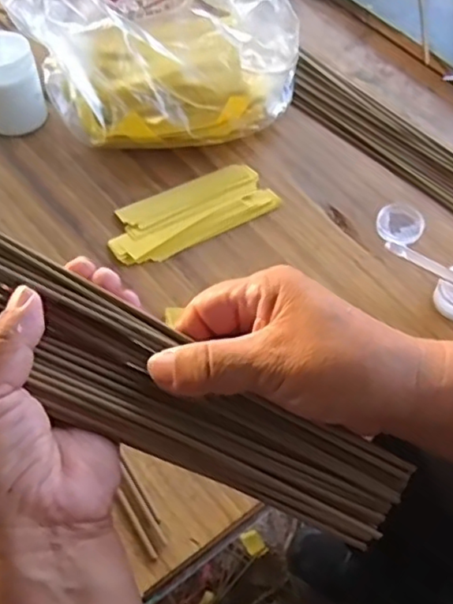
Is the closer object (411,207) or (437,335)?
(437,335)

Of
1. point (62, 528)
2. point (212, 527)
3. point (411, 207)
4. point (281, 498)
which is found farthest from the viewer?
point (411, 207)

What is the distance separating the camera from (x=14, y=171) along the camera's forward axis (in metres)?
0.53

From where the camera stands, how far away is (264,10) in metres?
0.52

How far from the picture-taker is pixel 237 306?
27.4cm

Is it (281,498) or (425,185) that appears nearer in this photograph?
(281,498)

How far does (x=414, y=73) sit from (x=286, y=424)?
46.8cm

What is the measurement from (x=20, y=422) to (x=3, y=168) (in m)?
0.34

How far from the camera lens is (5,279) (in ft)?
0.90

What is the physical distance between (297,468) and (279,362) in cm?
5.4

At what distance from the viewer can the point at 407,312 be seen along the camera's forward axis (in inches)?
17.74

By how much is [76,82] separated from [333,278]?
0.27 m

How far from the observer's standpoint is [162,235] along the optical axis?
0.48 metres

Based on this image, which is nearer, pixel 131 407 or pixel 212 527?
pixel 131 407

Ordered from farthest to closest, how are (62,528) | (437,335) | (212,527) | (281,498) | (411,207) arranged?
(411,207) > (437,335) > (212,527) > (281,498) > (62,528)

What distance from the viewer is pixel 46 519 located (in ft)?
0.77

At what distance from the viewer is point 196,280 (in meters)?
0.46

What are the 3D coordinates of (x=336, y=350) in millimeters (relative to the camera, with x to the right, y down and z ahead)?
(44, 20, 246)

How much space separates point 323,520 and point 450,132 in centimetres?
41.6

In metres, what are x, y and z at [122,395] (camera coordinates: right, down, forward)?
(-0.045, 0.041, 0.269)

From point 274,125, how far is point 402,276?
19.3cm

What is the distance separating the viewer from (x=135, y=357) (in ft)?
0.90

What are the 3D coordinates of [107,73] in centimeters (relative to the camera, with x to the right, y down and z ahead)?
(-11.3, -21.8, 59.6)
